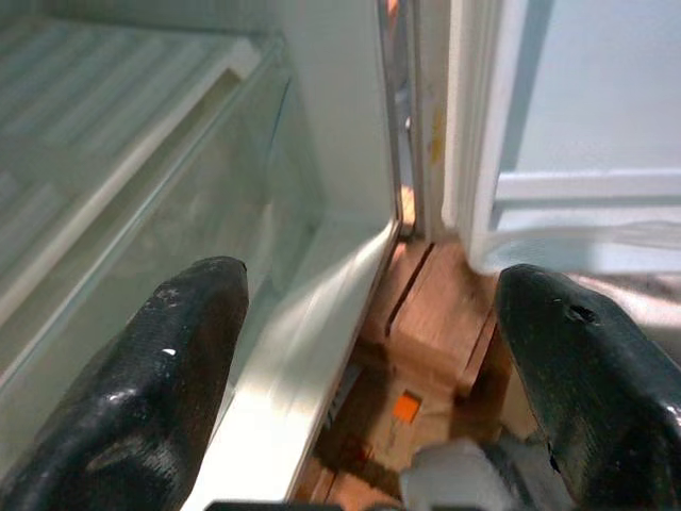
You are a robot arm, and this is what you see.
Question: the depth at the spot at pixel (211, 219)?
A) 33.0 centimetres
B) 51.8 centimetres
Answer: A)

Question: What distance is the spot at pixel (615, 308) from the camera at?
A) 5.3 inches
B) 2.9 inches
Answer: B)

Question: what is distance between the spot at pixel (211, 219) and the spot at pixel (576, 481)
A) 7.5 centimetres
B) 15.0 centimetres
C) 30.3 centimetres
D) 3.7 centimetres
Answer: C)

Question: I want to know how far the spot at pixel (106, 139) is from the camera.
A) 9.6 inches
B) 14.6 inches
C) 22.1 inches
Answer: A)

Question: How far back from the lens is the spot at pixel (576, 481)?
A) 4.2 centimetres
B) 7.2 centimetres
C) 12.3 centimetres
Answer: B)

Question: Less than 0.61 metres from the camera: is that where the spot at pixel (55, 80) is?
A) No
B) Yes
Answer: B)

